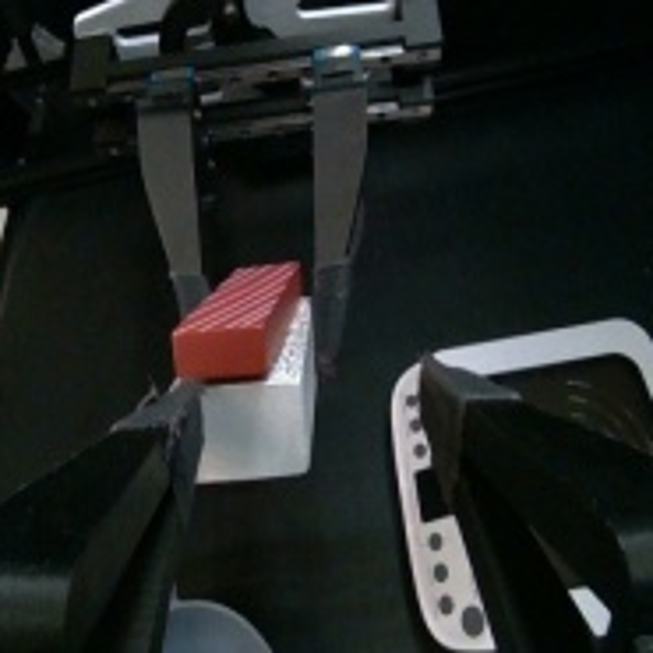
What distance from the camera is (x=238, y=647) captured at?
32.1 centimetres

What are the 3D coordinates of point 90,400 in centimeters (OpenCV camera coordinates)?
(-19.0, 4.5, 43.3)

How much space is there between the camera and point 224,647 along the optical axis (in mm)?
322

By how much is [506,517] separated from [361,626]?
0.796 ft

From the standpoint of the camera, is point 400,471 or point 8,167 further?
point 8,167

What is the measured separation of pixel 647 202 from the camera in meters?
0.485

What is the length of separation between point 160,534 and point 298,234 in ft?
1.300

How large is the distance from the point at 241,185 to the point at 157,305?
0.418ft

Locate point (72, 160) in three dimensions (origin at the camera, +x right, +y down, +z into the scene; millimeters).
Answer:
(-265, -130, 561)

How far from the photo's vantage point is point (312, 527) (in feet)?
1.215

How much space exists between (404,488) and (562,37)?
434 mm

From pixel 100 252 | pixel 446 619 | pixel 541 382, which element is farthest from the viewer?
pixel 100 252

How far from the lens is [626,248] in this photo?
18.19 inches

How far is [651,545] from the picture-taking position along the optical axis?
0.248 feet

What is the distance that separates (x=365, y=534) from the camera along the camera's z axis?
36.5 centimetres

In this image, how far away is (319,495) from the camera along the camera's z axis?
14.96 inches

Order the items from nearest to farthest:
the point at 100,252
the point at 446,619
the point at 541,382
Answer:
the point at 446,619, the point at 541,382, the point at 100,252

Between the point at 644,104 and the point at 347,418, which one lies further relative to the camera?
the point at 644,104

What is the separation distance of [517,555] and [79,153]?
573 millimetres

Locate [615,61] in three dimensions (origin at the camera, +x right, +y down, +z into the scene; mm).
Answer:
(295, -203, 582)

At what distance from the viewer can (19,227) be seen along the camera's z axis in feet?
1.772

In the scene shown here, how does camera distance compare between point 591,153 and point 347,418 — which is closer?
point 347,418

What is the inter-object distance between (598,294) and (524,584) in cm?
37.6
